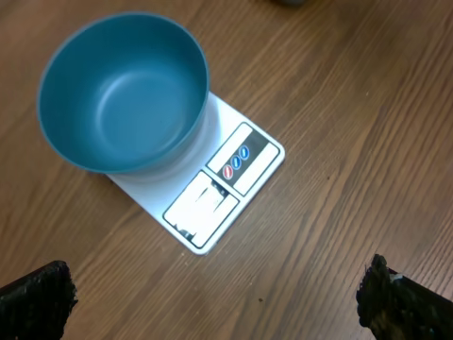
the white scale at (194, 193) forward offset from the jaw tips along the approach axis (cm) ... 22.0
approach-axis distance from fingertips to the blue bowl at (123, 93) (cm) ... 28.7
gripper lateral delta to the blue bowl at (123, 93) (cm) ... left: 11.5
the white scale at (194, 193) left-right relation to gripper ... left
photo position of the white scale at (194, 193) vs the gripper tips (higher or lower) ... higher
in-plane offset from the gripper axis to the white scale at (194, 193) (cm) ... left: 2.9; down: 9.8
